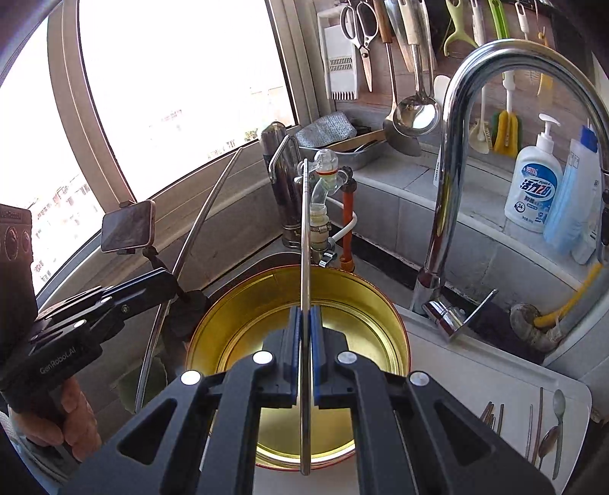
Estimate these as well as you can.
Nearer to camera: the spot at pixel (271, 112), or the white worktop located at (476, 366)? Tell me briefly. The white worktop located at (476, 366) sits closer.
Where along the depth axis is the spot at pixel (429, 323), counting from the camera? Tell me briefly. It's roughly 311mm from the lens.
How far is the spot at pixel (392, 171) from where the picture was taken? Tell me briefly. I'd estimate 449mm.
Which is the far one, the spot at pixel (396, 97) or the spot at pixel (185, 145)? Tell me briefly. It would be the spot at pixel (185, 145).
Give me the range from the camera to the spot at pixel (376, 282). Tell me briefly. Its depth is about 444mm.
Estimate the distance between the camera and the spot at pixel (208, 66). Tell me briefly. Its depth is about 357mm.
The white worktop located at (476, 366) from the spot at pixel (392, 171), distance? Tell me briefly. Just about 399mm.
